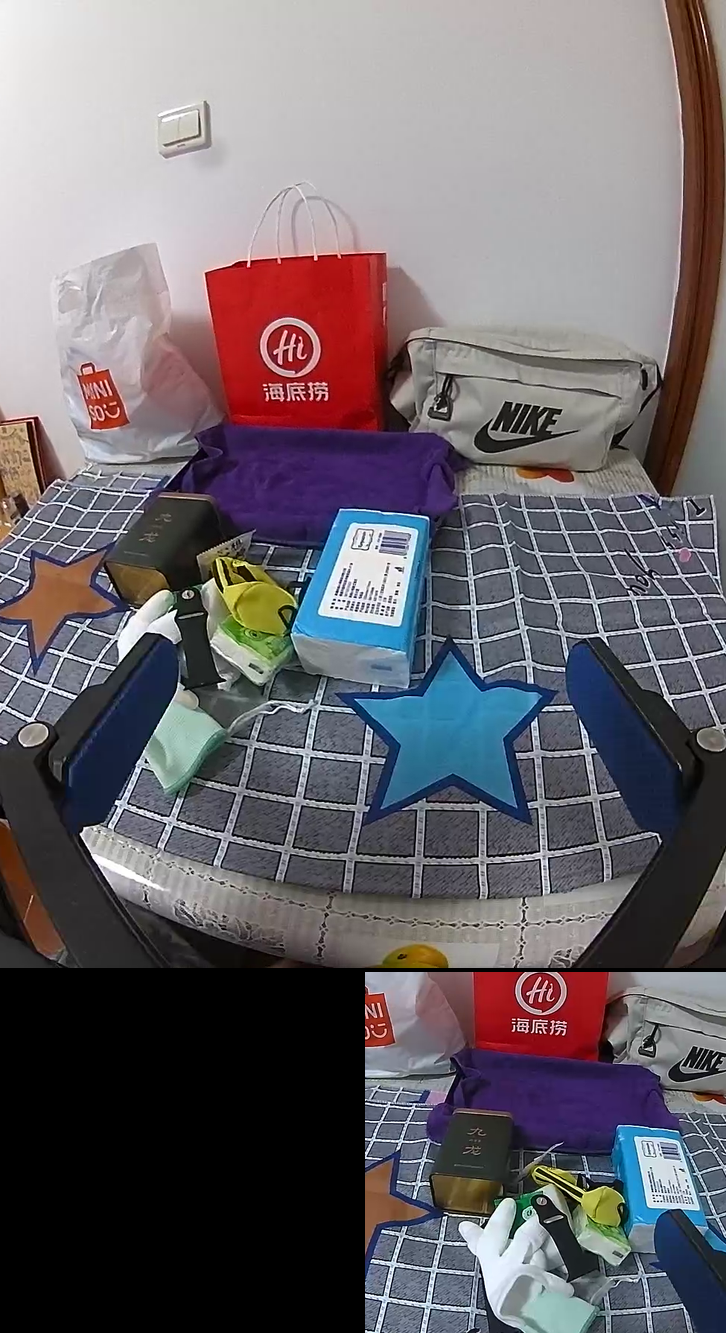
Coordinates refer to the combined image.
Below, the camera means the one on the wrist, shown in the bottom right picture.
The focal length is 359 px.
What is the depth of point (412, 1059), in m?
0.588
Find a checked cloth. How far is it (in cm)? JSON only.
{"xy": [408, 1264], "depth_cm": 32.9}
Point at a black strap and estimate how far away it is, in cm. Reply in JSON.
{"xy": [562, 1236], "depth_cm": 30.8}
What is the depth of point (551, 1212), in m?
0.328
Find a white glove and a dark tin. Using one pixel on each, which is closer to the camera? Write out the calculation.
White glove: pixel (518, 1259), depth ≈ 29.0 cm
Dark tin: pixel (474, 1157), depth ≈ 38.3 cm
Depths: 29.0 < 38.3
Answer: white glove
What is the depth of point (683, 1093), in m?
0.632
